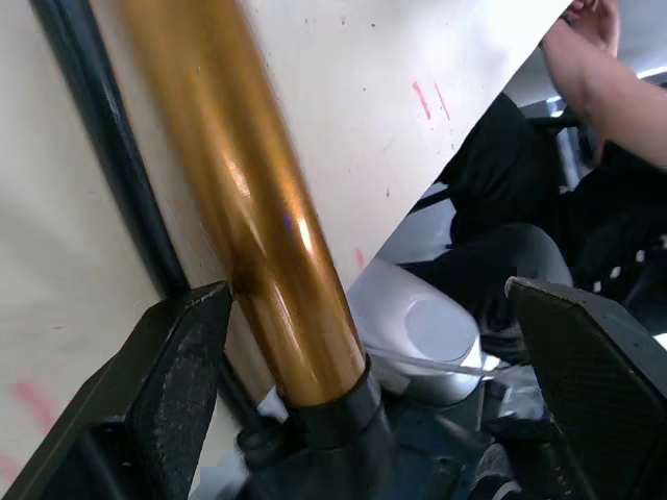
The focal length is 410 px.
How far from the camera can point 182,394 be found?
0.229 ft

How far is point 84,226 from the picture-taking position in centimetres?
8.3

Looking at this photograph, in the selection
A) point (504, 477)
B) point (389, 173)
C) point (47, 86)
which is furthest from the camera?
point (504, 477)

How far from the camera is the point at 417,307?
1.095ft

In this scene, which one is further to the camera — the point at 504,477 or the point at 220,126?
the point at 504,477

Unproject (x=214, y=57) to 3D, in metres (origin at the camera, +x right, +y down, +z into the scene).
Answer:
(-0.026, -0.042, 0.088)

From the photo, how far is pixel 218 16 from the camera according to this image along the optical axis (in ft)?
0.291

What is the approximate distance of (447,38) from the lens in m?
0.212

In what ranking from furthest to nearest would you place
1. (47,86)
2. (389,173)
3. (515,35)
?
(515,35) → (389,173) → (47,86)

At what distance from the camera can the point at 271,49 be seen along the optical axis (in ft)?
0.398

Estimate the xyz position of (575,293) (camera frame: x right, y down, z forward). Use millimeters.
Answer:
(48, 8, 82)

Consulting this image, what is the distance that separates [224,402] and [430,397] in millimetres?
229

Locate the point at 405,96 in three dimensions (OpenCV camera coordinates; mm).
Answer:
(30, -68, 179)

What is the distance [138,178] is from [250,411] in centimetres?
6.4

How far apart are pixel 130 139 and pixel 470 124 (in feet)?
0.612

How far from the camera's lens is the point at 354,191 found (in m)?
0.149

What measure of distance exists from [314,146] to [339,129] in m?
0.016

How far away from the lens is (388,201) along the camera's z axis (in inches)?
6.44

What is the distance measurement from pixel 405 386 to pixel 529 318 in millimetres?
230

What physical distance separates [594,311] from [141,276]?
91 mm

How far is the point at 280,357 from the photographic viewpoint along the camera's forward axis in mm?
103

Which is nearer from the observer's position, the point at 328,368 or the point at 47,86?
the point at 47,86

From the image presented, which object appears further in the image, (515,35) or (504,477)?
(515,35)
